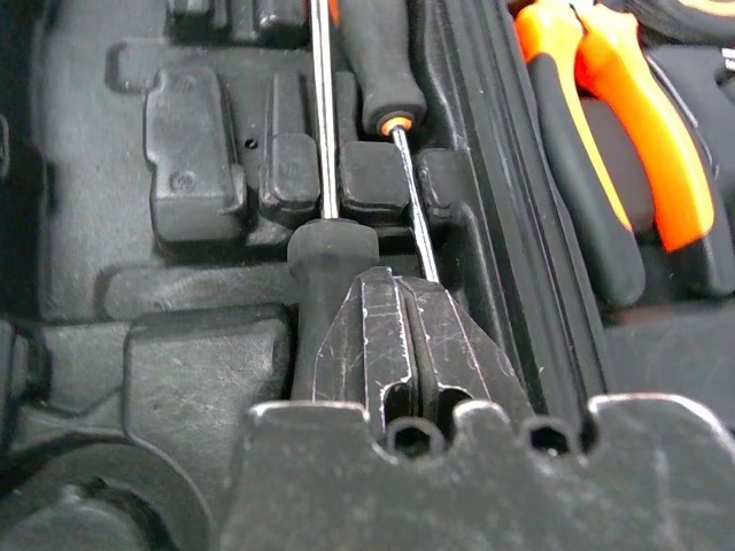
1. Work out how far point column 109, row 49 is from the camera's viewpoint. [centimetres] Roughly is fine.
14
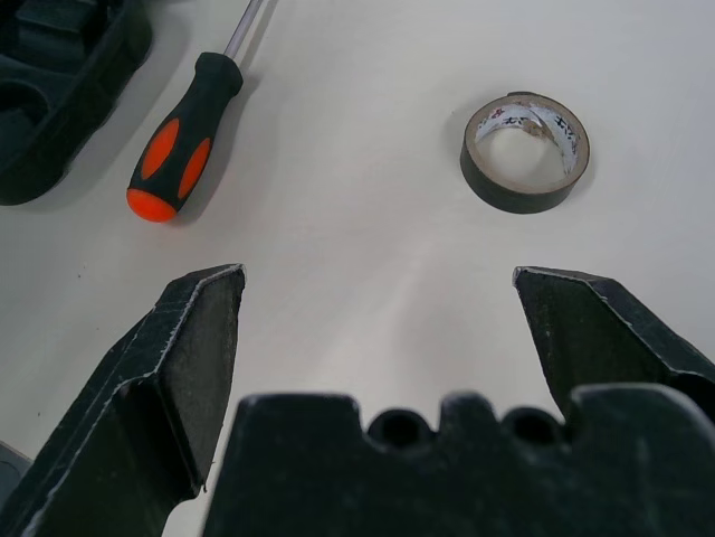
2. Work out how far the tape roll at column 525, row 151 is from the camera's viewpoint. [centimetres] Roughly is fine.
19
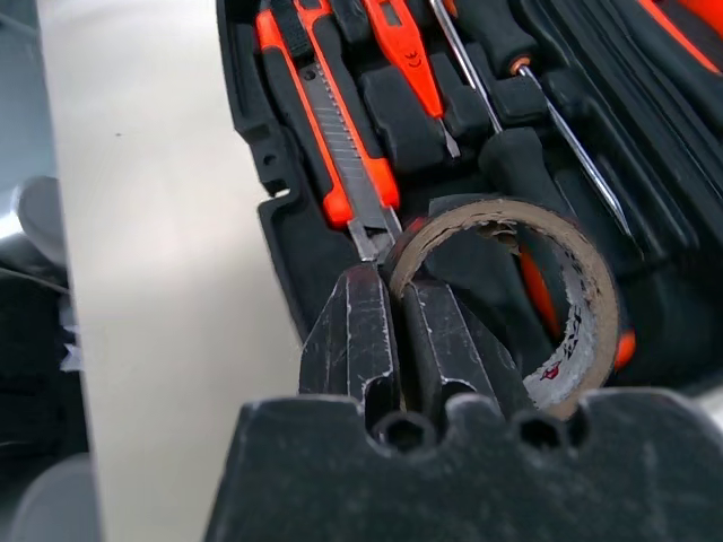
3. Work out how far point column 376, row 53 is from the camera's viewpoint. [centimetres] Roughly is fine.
21
